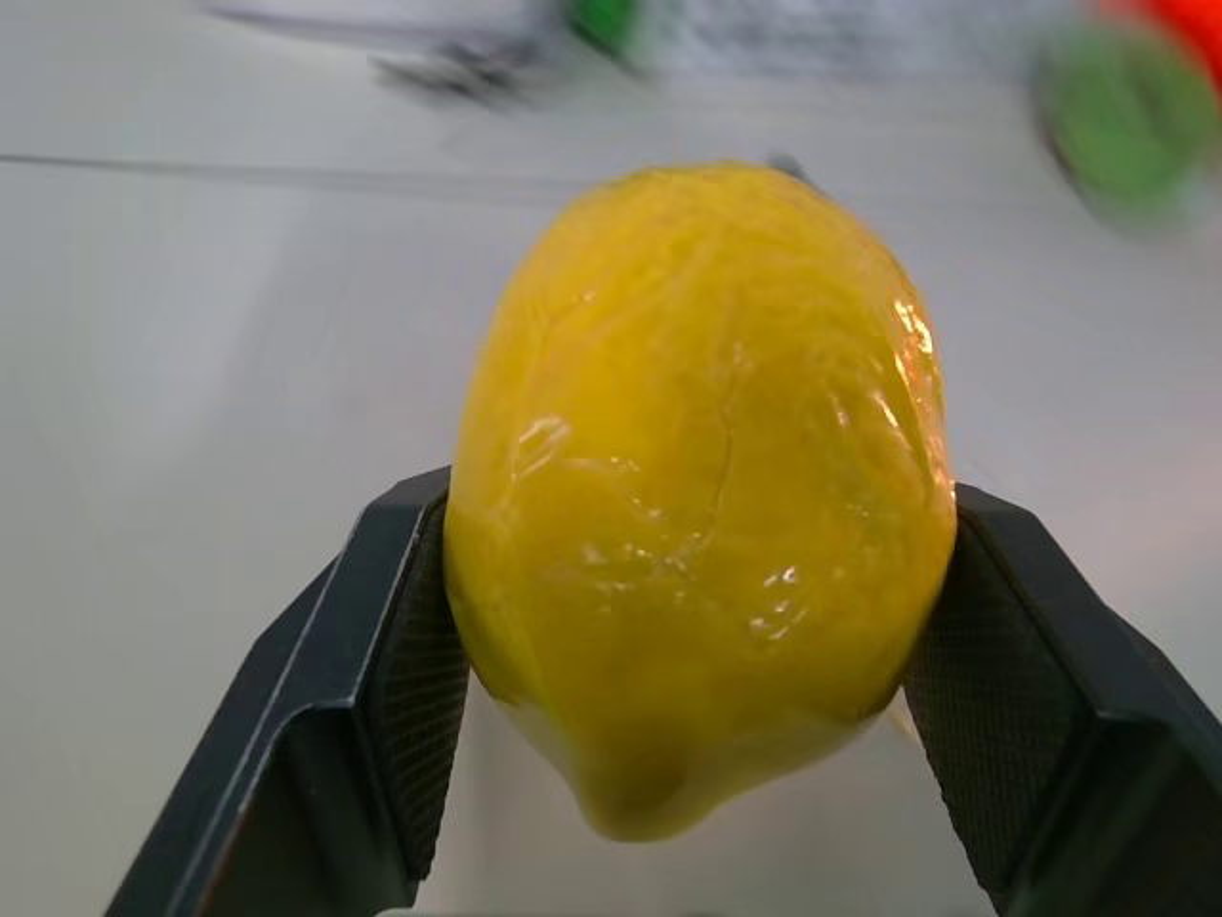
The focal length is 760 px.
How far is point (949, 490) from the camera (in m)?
0.07
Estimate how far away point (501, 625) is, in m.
0.07
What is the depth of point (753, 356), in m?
0.07
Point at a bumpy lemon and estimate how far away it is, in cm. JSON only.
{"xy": [701, 516], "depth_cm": 6.3}
